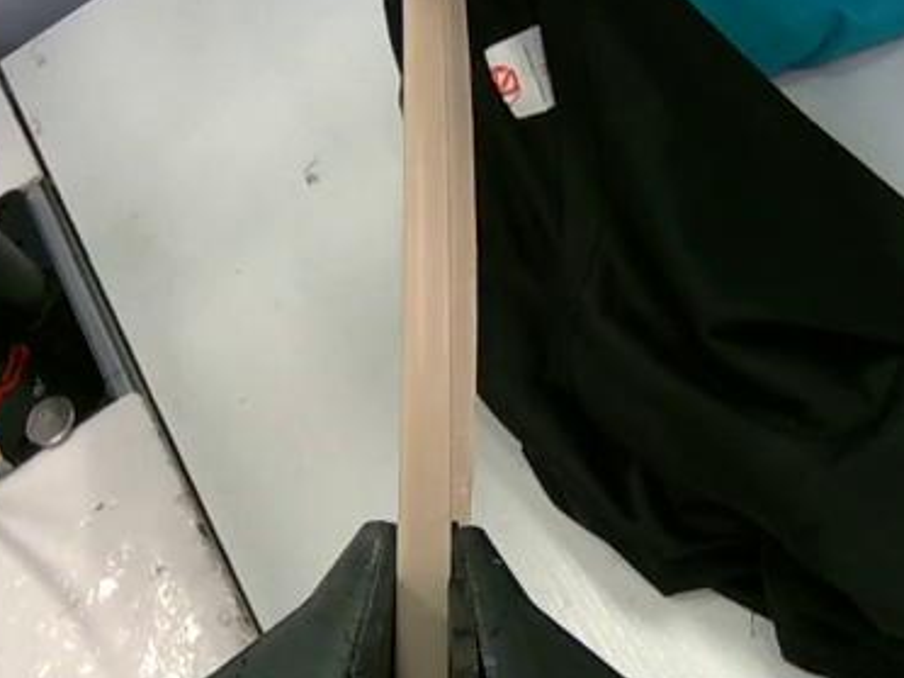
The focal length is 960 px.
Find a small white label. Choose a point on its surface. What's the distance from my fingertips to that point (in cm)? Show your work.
Where the fingertips would meet: pixel (422, 543), depth ≈ 14.9 cm
Small white label: pixel (518, 66), depth ≈ 35.8 cm
Ahead = object depth - fingertip depth = 35.8 - 14.9 = 20.9 cm
Right of the fingertips ≈ 3.6 cm
Down from the fingertips ≈ -14.9 cm
Straight-line distance = sqrt(ahead^2 + right^2 + down^2) = sqrt(20.9^2 + 3.6^2 + (-14.9)^2) = 25.9 cm
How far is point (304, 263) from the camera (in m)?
0.530
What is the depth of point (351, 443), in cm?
46.9
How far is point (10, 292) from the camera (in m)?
0.528
